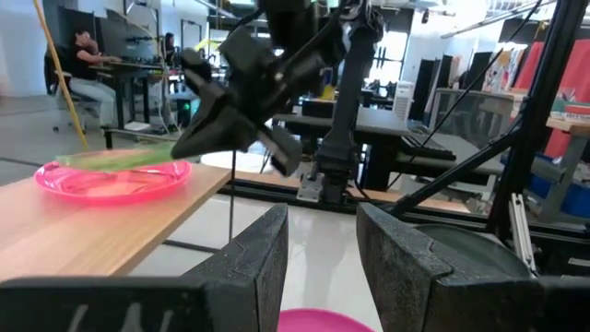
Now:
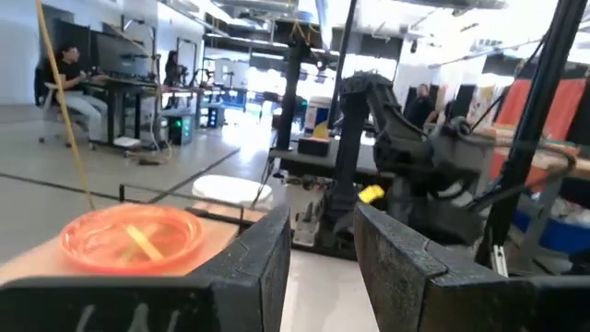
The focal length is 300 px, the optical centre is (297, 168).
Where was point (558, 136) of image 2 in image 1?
[582, 98]
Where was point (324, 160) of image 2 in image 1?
[327, 121]
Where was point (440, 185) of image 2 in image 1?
moved
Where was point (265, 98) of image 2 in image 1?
hidden
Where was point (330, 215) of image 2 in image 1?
[334, 169]
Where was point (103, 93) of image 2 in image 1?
[111, 79]
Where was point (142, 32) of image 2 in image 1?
[145, 15]
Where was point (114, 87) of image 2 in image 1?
[121, 72]
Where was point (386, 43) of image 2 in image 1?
[396, 15]
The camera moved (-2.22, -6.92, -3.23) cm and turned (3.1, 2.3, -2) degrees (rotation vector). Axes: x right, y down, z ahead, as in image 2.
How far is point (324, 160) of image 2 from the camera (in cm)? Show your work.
In image 1: (327, 121)
Lens distortion: small
Without the rotation = (327, 121) rotated by (-3.1, -2.3, 2) degrees = (316, 138)
Shift in y = 138 − 160 = -22 px
Pixels from centre = 138 − 168 = -30 px
Depth = (focal length × move down − pixels from centre × move ahead) ÷ shift = (300 × (-6.92) − (-30) × (-3.23)) ÷ (-22) = (-2076 − 96.9) ÷ (-22) = -2172.9 ÷ (-22) = 98.8 cm
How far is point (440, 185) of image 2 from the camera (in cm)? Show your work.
In image 1: it moved, so can't triangulate
Depth by eye ≈ 37.1 cm
